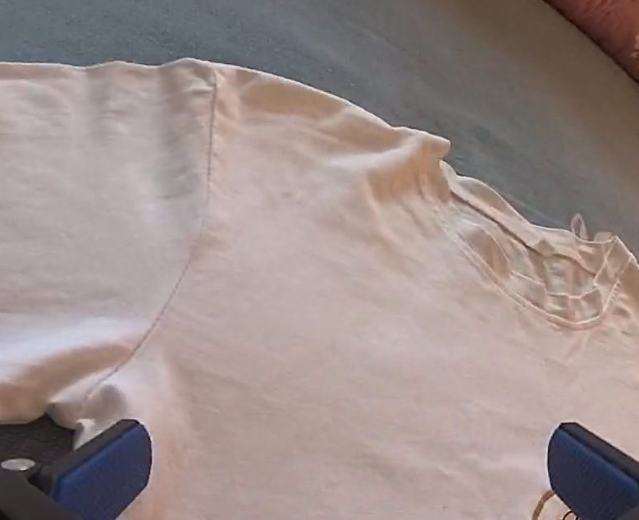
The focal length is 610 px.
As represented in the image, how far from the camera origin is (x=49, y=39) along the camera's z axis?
23.6 cm

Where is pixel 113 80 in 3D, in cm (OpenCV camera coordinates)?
(-8.7, -7.5, 24.0)

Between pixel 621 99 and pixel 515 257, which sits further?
pixel 621 99

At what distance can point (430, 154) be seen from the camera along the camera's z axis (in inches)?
13.32

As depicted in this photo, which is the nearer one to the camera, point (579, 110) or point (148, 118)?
point (148, 118)

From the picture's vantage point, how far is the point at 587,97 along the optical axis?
58.9 cm

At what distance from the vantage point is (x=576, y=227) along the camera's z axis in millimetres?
409

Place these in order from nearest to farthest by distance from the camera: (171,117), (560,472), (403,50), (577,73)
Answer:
(560,472), (171,117), (403,50), (577,73)

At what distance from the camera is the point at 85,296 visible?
183 millimetres

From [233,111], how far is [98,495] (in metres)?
0.187

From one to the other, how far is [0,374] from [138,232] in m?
0.077

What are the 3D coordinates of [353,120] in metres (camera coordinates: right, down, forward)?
(0.017, -0.072, 0.312)

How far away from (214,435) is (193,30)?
200mm

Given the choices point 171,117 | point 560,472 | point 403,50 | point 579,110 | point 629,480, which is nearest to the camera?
point 629,480

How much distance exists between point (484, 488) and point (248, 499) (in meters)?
0.110

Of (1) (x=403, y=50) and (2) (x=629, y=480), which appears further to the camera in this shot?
(1) (x=403, y=50)

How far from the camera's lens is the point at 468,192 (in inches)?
13.81

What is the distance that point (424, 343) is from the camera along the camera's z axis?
0.872ft

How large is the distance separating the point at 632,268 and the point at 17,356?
39.8cm

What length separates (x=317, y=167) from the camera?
11.14 inches

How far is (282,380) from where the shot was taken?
0.698 ft

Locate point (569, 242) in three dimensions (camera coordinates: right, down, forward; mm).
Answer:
(164, -12, 378)

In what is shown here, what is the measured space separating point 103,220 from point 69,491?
120 mm
